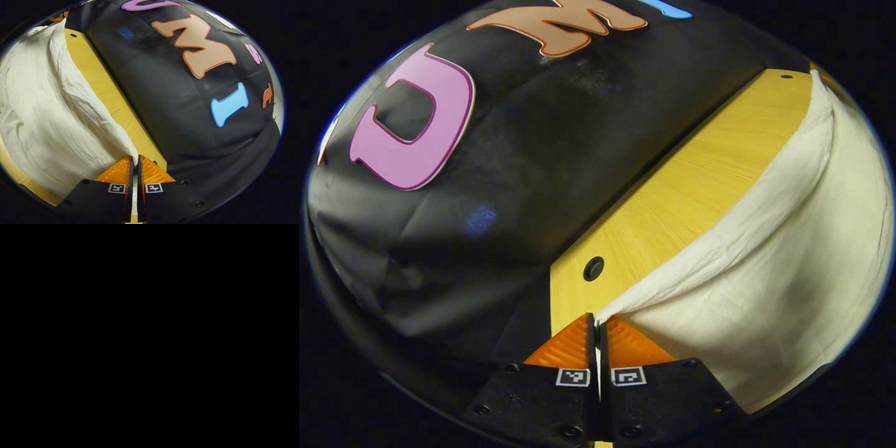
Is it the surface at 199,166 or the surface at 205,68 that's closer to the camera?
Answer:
The surface at 205,68
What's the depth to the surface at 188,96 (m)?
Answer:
0.384 m
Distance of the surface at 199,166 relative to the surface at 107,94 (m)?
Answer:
0.771 m
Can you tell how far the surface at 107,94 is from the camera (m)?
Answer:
0.350 m
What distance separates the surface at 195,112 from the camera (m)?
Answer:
0.401 m
